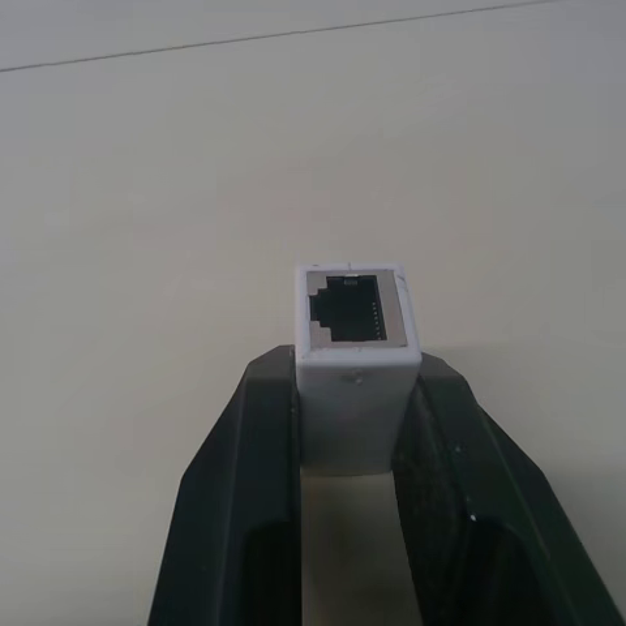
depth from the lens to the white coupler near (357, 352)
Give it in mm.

73

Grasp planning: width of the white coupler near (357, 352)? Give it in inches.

0.7

